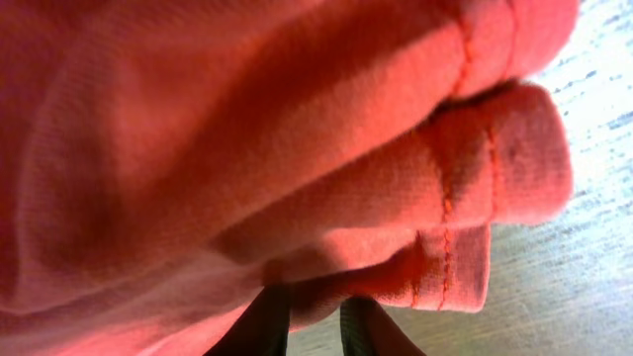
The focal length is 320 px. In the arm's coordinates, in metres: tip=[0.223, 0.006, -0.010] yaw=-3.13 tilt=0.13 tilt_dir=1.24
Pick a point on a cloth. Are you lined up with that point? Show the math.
Cloth: at (229, 162)
Spot straight below the gripper: (312, 295)
Error right in the picture ≈ -0.013 m
Error up in the picture ≈ 0.053 m
Picture right, in the arm's axes = (cos(yaw), sin(yaw)) = (cos(-3.13), sin(-3.13)) = (-1.000, -0.012)
Picture up, in the arm's axes = (-sin(yaw), cos(yaw)) = (0.012, -1.000)
Move = error right · picture right + error up · picture up = -0.013 · (-1.000, -0.012) + 0.053 · (0.012, -1.000) = (0.014, -0.053) m
Goal = tip + move = (0.223, 0.006) + (0.014, -0.053) = (0.237, -0.047) m
Distance to move = √(0.014² + (-0.053)²) = 0.055 m
Lined up (within 0.02 m)? 0.055 ≥ 0.02, so no
